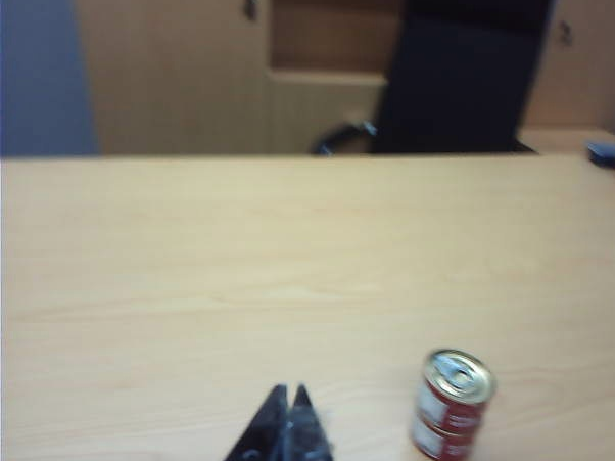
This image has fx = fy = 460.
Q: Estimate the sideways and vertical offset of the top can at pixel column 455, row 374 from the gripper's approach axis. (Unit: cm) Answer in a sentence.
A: To center the top can at pixel column 455, row 374 on the tool axis, the gripper moves 10.2 cm to the right and 20.7 cm down.
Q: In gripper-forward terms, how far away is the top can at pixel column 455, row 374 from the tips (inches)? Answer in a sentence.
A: Along the tool axis, the top can at pixel column 455, row 374 sits beyond the tool tip by 7.8 in.
